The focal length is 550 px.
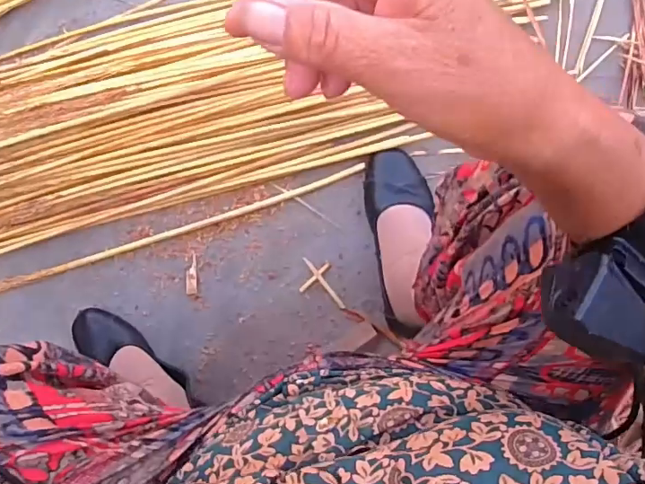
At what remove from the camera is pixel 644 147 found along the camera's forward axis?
7.65 inches

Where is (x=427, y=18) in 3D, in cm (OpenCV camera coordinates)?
(3.6, -7.0, 16.6)

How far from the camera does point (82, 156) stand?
2.014 feet

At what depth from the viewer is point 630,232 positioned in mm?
207

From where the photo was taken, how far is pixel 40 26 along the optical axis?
0.629 meters

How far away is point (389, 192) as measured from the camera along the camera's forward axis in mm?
668

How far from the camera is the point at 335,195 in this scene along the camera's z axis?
2.278 ft

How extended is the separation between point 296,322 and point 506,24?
57.1 cm

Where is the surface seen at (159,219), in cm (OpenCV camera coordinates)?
(-20.3, -2.6, 66.9)

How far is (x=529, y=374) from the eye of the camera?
1.153 feet

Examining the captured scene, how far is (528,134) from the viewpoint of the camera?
0.177m

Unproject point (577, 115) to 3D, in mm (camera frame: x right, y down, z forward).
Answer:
(91, -41, 176)

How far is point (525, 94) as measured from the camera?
0.170 meters
